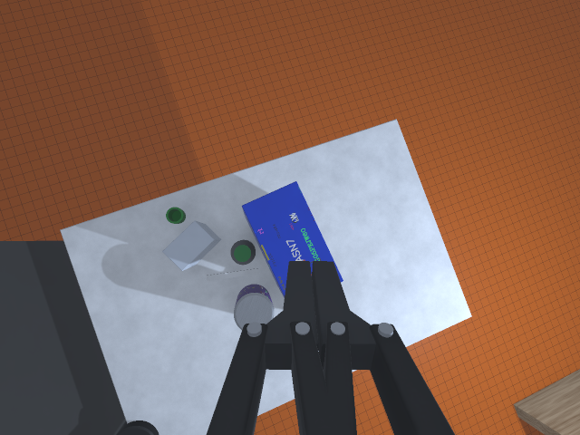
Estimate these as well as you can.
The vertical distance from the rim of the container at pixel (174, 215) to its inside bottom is 2.7 cm.
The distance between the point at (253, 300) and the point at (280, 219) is 18.4 cm.
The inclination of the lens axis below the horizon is 81 deg.
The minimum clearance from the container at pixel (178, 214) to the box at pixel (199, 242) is 3.5 cm.
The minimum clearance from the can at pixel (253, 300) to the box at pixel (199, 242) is 10.8 cm.
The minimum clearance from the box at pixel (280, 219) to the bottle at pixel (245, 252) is 0.9 cm.
